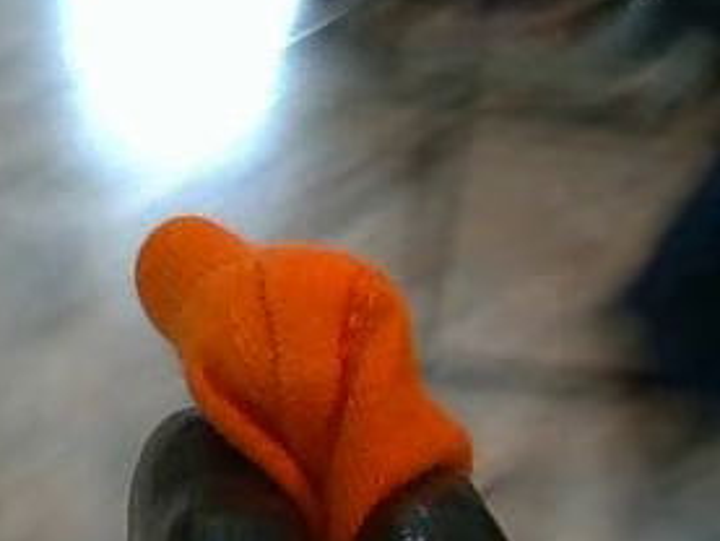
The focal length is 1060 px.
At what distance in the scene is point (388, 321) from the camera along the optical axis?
8.2 centimetres

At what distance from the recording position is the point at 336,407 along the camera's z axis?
7.8 cm

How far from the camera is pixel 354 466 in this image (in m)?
0.075

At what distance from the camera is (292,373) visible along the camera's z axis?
0.255 ft

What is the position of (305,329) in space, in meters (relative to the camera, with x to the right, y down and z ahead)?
(-0.004, 0.004, 0.080)

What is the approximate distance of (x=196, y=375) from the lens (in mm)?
81

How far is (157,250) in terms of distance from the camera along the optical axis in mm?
92

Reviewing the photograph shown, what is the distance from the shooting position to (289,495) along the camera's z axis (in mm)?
74

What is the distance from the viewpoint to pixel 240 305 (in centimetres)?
8.0

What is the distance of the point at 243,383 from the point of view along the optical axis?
0.256 ft
